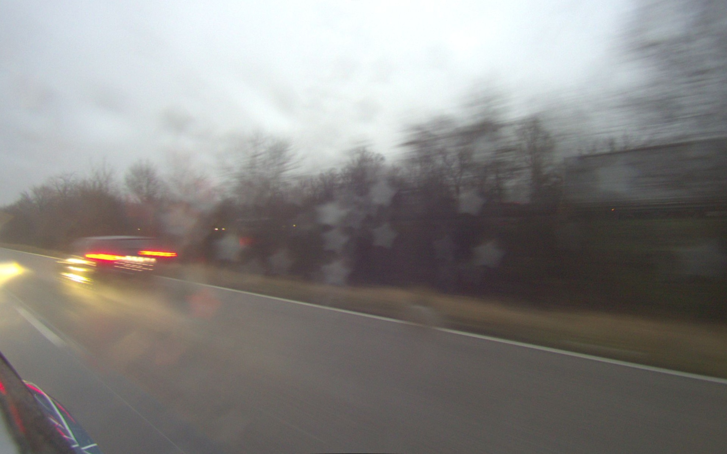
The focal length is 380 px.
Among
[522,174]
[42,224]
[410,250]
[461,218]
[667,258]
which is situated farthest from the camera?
[42,224]

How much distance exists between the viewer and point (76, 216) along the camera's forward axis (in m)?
37.1

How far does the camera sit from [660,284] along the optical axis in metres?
7.31

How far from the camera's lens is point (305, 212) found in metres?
14.3

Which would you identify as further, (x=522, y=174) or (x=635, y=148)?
(x=522, y=174)

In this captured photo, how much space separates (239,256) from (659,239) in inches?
599

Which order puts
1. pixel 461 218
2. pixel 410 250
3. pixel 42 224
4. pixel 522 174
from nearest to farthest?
pixel 522 174 < pixel 461 218 < pixel 410 250 < pixel 42 224

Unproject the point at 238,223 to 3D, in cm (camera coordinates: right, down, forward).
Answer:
(-578, -13, 1836)

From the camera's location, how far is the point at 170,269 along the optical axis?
8050 millimetres

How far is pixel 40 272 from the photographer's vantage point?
14.8 m

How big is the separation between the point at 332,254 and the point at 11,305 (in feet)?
27.7

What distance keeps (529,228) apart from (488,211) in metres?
1.08

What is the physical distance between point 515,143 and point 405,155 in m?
5.02

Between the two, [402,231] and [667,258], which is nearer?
[667,258]

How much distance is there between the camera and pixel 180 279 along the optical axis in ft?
26.8

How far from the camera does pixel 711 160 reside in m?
7.22

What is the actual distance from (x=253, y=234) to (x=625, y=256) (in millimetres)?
13595

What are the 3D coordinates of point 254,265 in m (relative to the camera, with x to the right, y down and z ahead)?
(-4.42, 1.63, 16.15)

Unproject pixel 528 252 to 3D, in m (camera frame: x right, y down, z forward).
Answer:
(4.03, 0.61, 8.93)

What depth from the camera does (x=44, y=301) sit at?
823 centimetres

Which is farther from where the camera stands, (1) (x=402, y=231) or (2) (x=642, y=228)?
(1) (x=402, y=231)

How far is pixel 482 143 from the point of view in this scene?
10879 millimetres

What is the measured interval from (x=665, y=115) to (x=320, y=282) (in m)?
10.0
